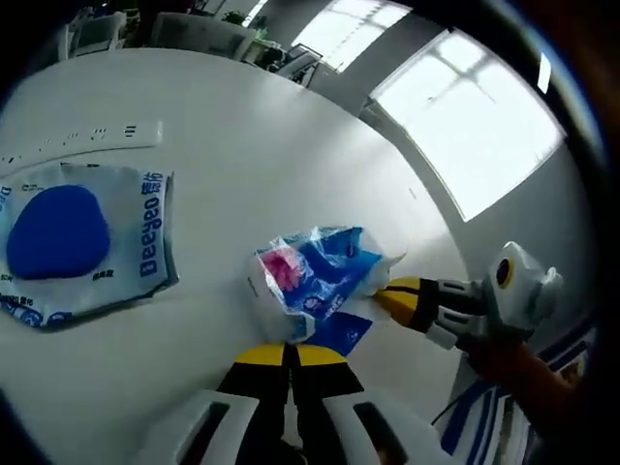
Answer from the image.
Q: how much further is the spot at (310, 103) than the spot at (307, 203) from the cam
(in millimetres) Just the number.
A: 212
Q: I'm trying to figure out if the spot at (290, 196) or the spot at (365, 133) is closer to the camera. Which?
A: spot at (290, 196)
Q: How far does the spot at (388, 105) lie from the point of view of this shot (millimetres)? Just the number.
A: 1763
